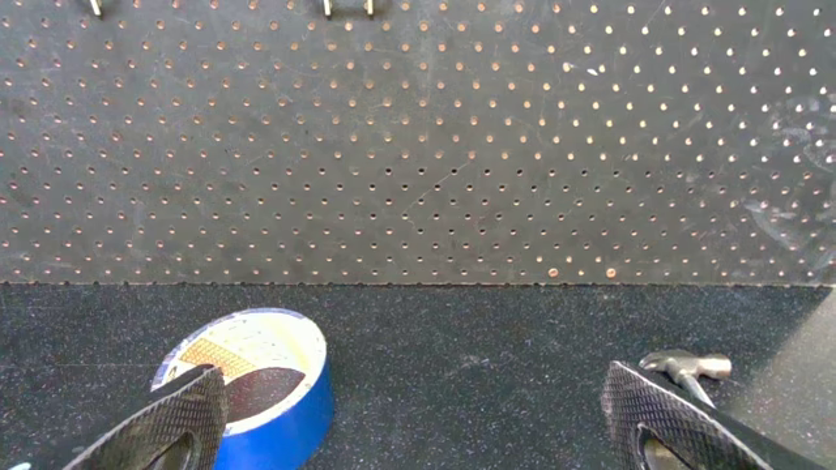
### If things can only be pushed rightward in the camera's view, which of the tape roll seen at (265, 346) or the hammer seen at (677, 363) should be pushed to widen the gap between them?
The hammer.

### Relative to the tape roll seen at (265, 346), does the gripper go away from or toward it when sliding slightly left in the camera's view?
Toward.

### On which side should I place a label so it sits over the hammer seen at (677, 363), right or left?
Right.

